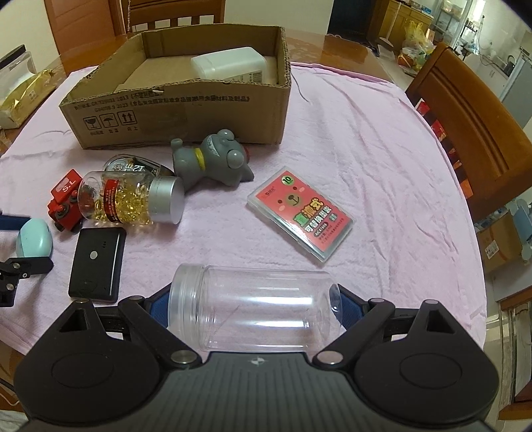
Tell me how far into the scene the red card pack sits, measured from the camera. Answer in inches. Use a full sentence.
In camera coordinates, the red card pack has a depth of 8.2 inches.
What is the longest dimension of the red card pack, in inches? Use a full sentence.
At full length, the red card pack measures close to 3.3 inches.
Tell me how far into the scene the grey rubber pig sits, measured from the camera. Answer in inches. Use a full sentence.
The grey rubber pig sits 7.8 inches from the camera.
